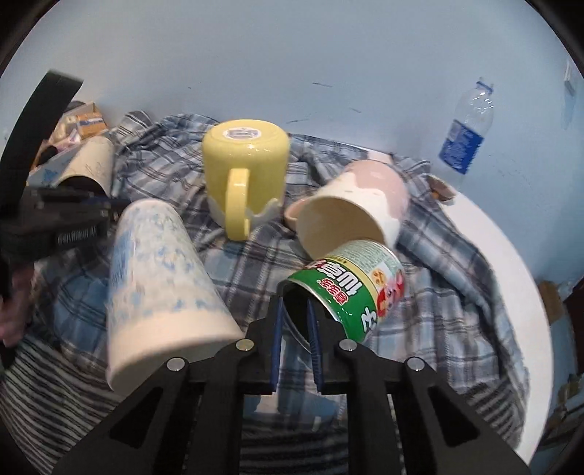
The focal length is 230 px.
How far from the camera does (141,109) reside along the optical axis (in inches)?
13.79

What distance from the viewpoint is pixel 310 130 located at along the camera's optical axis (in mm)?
404

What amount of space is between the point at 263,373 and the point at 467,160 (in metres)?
0.395

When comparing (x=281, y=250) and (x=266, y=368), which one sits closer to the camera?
(x=266, y=368)

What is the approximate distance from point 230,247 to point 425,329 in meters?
0.194

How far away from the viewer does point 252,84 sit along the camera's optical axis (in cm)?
33.5

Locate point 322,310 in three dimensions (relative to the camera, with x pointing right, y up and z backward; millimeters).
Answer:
(15, -32, -105)

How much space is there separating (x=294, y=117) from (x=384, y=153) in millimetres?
205

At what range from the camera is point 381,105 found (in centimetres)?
34.4

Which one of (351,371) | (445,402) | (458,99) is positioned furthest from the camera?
(458,99)

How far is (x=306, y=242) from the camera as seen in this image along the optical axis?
0.199m

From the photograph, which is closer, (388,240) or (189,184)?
(388,240)

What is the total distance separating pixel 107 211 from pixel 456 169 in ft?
1.496

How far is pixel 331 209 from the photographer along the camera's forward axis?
163mm

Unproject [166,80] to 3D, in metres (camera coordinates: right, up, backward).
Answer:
(-0.251, 0.330, -0.312)

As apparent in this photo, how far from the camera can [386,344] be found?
6.47 inches

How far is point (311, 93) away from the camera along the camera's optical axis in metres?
0.345

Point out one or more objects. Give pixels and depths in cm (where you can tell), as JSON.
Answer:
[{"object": "cream tumbler", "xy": [91, 164]}, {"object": "green can", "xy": [350, 289], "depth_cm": 11.8}, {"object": "blue-patterned paper cup", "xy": [161, 285]}, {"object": "yellow mug", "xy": [245, 175], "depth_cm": 16.8}, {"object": "water bottle", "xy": [464, 135]}, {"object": "round white table", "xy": [511, 278]}]
